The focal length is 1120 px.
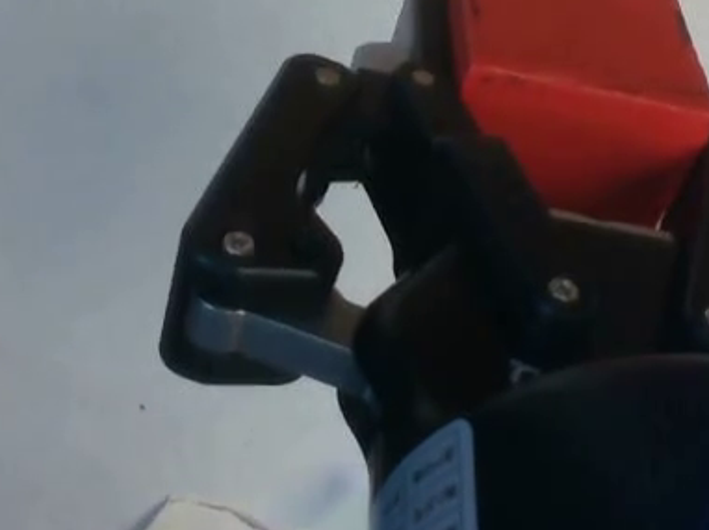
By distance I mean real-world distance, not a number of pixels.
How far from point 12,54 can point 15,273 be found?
136 mm

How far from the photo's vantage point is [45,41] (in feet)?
1.616

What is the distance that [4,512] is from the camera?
735mm

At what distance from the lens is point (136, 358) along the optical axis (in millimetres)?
635

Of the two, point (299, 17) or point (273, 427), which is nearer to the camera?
point (299, 17)

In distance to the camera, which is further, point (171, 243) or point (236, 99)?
point (171, 243)

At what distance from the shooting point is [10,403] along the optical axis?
26.08 inches

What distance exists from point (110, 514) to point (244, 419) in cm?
12.9

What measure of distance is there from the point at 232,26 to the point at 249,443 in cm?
29.0

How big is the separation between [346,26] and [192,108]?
8.3 centimetres

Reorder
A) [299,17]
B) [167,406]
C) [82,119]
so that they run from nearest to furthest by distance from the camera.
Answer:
1. [299,17]
2. [82,119]
3. [167,406]

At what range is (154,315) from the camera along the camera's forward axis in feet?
2.002

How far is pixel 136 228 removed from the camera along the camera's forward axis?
56.7cm

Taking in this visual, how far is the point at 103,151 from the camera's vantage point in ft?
1.750

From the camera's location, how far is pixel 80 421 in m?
0.673

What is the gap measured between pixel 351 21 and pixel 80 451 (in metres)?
0.343

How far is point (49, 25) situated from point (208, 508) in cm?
35.2

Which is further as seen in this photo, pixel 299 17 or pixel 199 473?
pixel 199 473

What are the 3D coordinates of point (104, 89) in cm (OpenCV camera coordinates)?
(-11.1, -7.9, 50.9)

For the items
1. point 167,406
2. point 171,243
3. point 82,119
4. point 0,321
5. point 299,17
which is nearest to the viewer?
point 299,17

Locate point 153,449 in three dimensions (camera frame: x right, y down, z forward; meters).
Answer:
(-0.120, 0.110, 0.689)

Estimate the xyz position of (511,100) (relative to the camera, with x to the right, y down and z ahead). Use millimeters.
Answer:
(25, -27, 181)

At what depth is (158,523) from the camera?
732 mm
